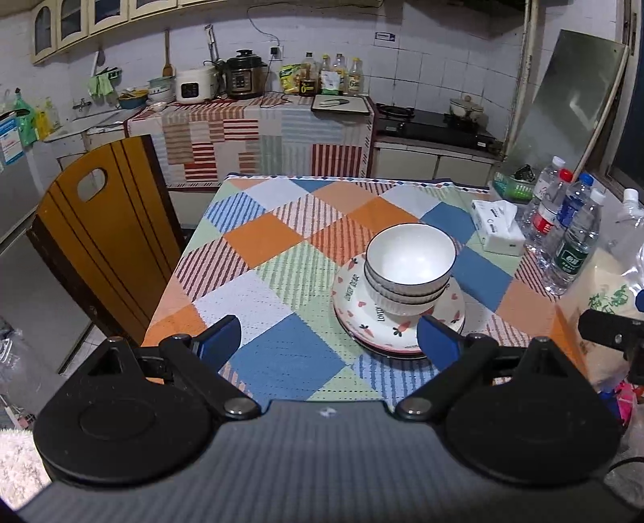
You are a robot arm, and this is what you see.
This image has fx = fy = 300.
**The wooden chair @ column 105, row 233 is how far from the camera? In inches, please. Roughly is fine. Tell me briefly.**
Its depth is about 21 inches.

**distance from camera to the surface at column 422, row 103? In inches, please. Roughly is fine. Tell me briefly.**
66 inches from the camera.

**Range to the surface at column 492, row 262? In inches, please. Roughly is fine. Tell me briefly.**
22 inches from the camera.

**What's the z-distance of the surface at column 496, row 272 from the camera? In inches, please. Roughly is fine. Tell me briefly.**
21 inches from the camera.

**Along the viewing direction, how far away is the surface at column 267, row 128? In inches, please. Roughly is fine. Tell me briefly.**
Its depth is about 55 inches.

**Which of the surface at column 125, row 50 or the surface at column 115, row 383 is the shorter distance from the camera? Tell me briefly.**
I'd say the surface at column 115, row 383.

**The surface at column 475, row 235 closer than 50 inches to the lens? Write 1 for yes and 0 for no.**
1

